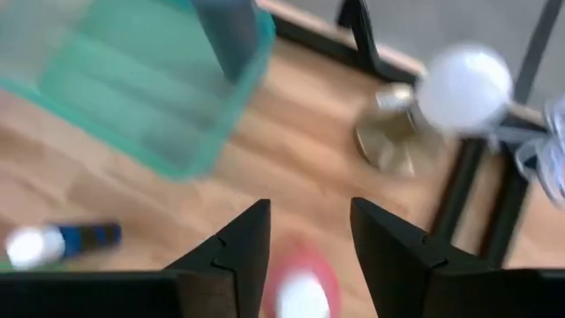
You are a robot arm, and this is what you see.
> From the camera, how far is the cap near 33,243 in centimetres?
20.9 centimetres.
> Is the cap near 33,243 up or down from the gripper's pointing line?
Down.
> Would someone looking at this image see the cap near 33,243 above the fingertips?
No.
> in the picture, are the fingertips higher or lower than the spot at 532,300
Higher.
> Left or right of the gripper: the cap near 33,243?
Left.
